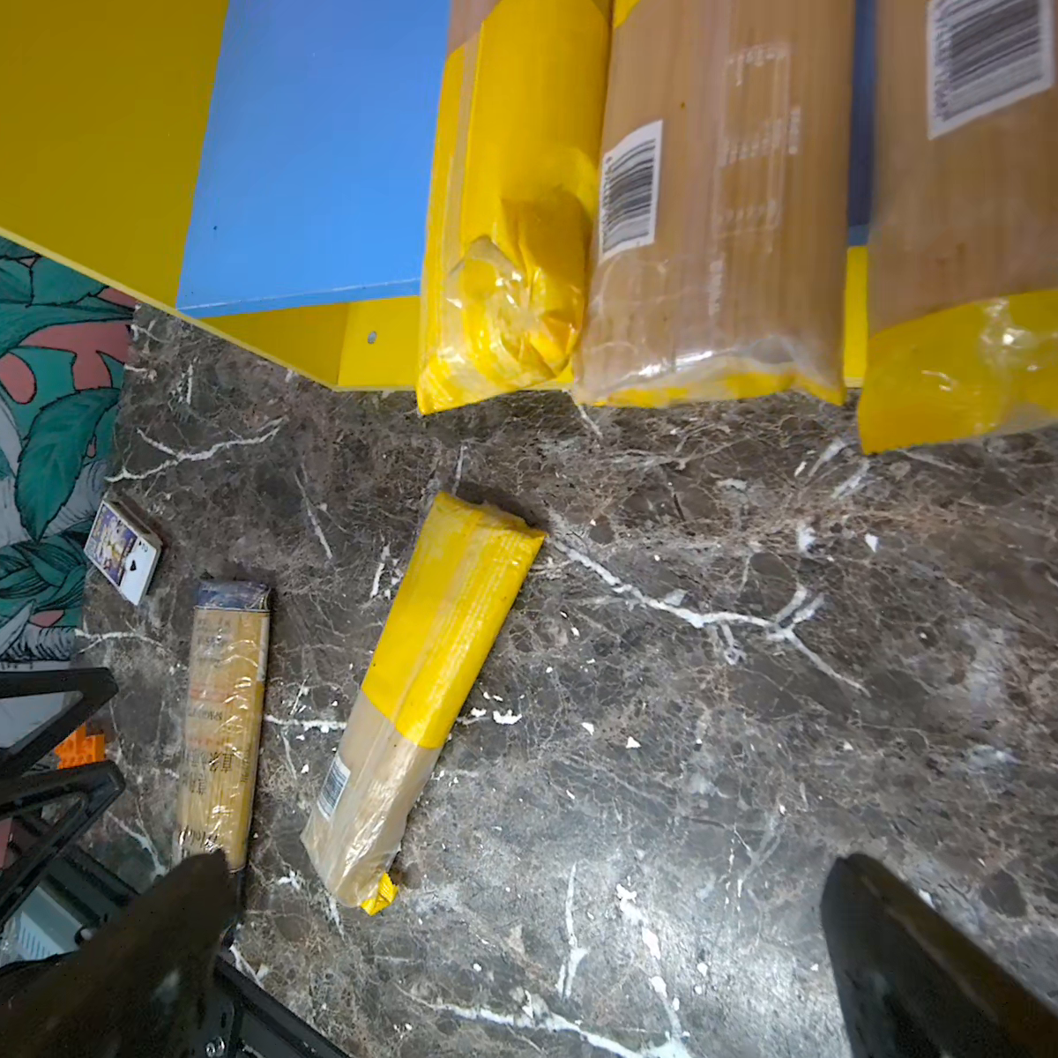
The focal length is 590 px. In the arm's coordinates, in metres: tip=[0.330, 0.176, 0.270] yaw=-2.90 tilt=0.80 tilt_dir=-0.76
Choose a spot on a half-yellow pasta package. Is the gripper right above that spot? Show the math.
Half-yellow pasta package: pixel (515, 178)
Going straight down, the gripper lands at: (756, 733)
Gap right in the image ≈ -0.041 m
Gap up in the image ≈ 0.187 m
Image right, in the arm's axes = (cos(yaw), sin(yaw)) = (cos(-2.90), sin(-2.90)) = (-0.971, -0.239)
Image up, in the arm's axes = (-sin(yaw), cos(yaw)) = (0.239, -0.971)
Move = gap right × image right + gap up × image up = -0.041 × (-0.971, -0.239) + 0.187 × (0.239, -0.971) = (0.085, -0.172) m
Goal = tip + move = (0.330, 0.176) + (0.085, -0.172) = (0.415, 0.004) m
Length of the move = √(0.085² + (-0.172)²) = 0.192 m
Lined up (within 0.02 m)? 0.192 ≥ 0.02, so no
